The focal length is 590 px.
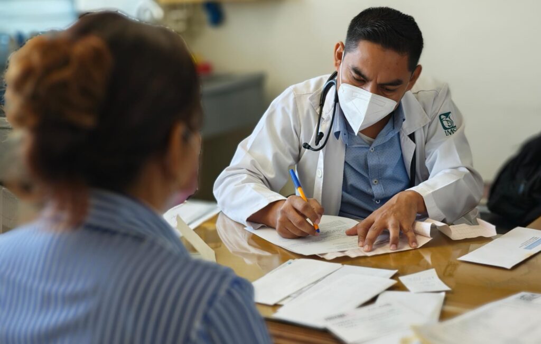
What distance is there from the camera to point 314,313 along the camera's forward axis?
0.98 metres

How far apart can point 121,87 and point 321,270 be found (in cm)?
66

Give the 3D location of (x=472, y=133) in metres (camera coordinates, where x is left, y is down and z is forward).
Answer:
(-1.03, -0.19, 3.02)

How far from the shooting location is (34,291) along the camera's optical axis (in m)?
0.68

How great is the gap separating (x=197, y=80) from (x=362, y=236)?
2.40ft

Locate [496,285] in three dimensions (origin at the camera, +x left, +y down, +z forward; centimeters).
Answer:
(-41, 21, 109)

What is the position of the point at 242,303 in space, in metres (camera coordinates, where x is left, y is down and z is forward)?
(0.03, 0.15, 0.66)

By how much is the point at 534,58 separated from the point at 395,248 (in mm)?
1924

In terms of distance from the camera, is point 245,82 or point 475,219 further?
point 245,82

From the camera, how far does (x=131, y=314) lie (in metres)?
0.61

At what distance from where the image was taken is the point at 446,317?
37.8 inches

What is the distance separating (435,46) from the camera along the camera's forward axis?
297cm

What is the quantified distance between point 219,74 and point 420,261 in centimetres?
263

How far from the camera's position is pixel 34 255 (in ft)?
2.27

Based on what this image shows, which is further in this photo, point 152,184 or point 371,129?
point 371,129

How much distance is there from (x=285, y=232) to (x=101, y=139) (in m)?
0.79

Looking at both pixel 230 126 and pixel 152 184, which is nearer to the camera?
pixel 152 184

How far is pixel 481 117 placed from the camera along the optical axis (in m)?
2.97

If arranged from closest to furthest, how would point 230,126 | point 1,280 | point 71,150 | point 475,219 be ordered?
point 71,150
point 1,280
point 475,219
point 230,126

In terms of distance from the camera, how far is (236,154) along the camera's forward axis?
5.47 feet

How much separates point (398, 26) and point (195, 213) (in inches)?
29.2

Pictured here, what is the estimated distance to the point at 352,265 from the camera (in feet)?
3.94

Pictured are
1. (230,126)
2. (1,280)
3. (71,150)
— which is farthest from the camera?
(230,126)
